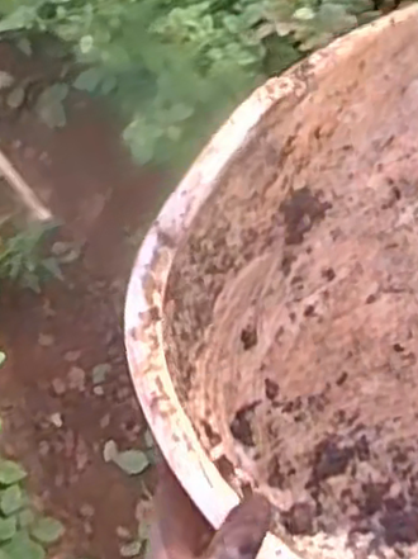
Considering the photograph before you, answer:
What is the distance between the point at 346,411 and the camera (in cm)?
70.6

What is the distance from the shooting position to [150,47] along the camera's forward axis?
1.427 m

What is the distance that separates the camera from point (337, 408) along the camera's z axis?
0.706m

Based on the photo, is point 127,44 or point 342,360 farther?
point 127,44

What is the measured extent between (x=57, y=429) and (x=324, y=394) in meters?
0.861

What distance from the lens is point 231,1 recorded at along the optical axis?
1320 millimetres

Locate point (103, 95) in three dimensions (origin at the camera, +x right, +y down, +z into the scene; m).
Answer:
(-0.187, -0.329, 1.552)

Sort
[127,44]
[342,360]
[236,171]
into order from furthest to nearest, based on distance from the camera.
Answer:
[127,44] → [342,360] → [236,171]

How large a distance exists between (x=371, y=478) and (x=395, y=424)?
1.86 inches

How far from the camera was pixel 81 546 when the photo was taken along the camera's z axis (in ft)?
4.579

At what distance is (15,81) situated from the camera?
177.4 cm

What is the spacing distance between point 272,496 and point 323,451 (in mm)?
53

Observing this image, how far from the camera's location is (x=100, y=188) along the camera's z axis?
160.2 cm

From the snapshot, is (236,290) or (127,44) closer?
(236,290)

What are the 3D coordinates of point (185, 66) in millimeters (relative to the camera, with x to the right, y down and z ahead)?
(-34, -316, 1268)

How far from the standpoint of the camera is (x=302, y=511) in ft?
2.294

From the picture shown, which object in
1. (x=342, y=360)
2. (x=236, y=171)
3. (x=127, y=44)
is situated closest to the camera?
(x=236, y=171)

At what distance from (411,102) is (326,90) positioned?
96 mm

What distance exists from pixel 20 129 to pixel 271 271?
1164mm

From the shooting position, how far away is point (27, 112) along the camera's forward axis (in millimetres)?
1762

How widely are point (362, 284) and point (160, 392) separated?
245 mm

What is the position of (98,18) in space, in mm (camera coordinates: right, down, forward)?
(-181, -430, 1418)

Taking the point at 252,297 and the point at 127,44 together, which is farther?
the point at 127,44
